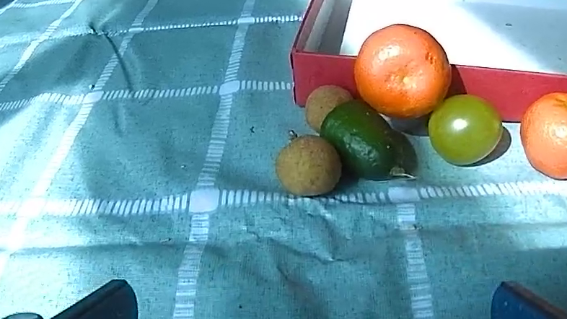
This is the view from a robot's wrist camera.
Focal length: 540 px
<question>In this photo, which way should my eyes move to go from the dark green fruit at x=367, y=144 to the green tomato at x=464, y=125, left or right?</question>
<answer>right</answer>
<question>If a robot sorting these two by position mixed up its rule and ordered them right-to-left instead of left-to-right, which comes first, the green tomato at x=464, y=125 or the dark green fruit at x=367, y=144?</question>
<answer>the green tomato</answer>
